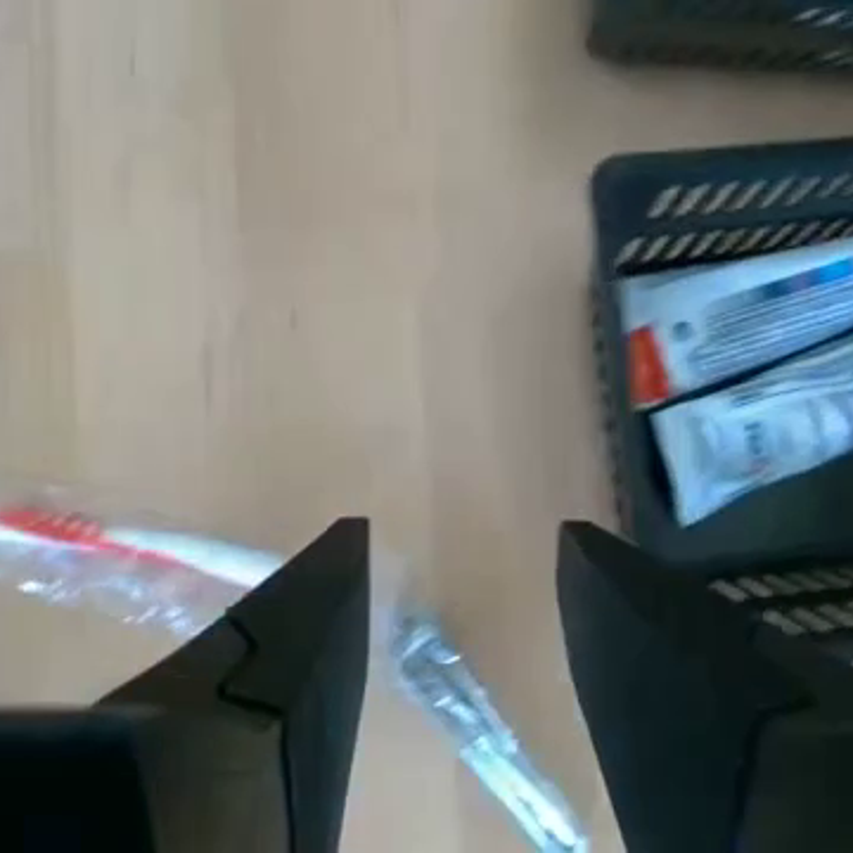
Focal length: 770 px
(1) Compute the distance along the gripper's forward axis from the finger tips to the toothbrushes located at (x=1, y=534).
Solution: 0.074 m
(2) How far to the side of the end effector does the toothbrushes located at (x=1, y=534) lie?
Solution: 0.111 m to the left
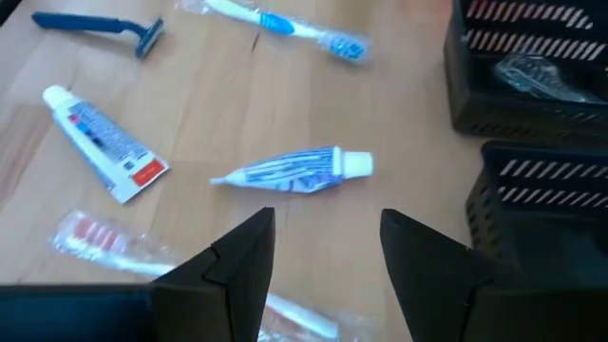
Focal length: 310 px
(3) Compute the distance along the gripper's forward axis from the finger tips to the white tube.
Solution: 0.077 m
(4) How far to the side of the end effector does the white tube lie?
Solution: 0.017 m to the left
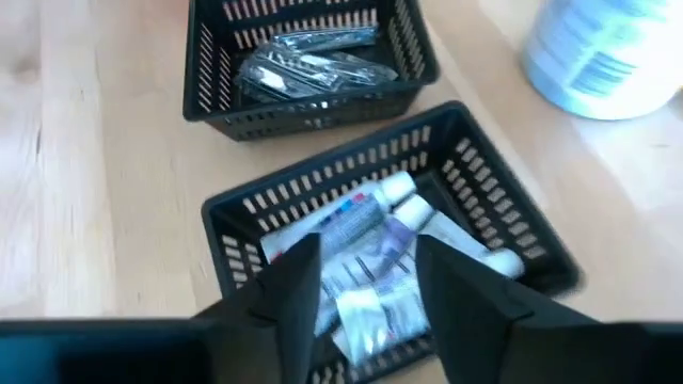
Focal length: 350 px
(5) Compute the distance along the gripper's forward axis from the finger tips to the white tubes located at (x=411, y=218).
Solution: 0.089 m
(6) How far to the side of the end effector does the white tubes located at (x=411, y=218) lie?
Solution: 0.031 m to the right
